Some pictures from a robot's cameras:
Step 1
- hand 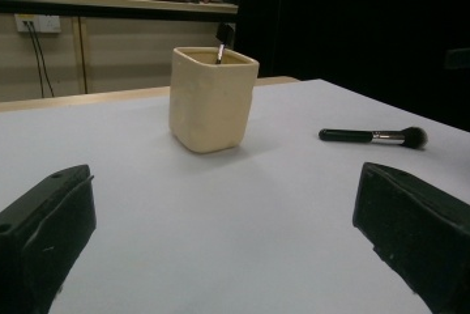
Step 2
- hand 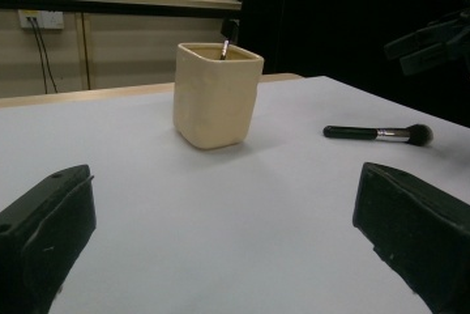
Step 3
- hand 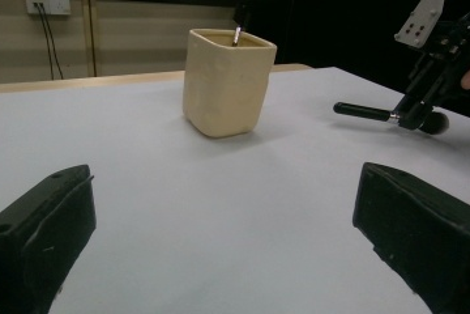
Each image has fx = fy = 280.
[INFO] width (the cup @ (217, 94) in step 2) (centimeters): 10.0
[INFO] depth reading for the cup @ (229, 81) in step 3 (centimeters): 29.7
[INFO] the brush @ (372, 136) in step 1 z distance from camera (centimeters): 41.5
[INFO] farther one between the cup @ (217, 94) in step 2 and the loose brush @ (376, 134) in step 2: loose brush
